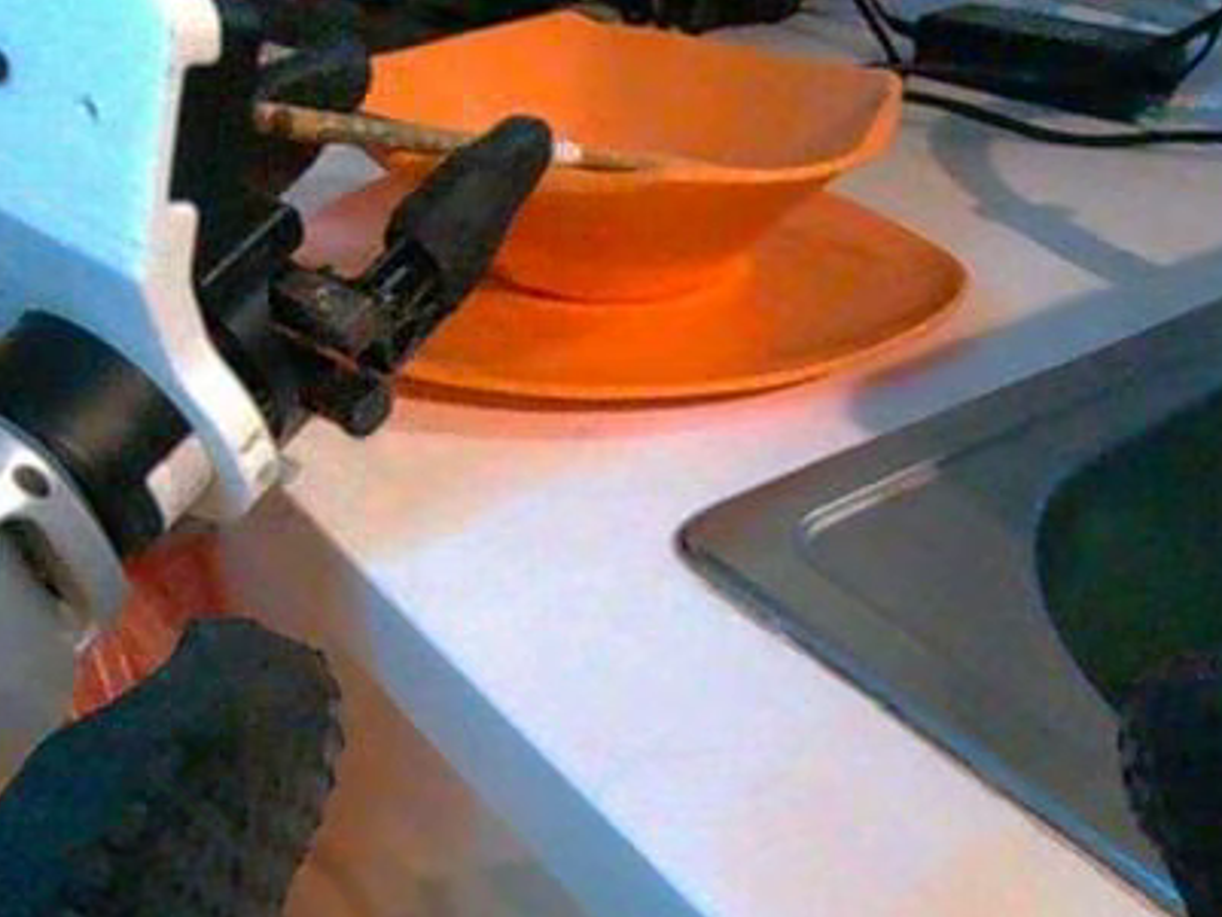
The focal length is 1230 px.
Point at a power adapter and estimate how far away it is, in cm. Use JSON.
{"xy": [1055, 62], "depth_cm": 60.1}
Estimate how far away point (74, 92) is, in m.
0.19
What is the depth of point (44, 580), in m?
0.21
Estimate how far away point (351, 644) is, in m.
0.31
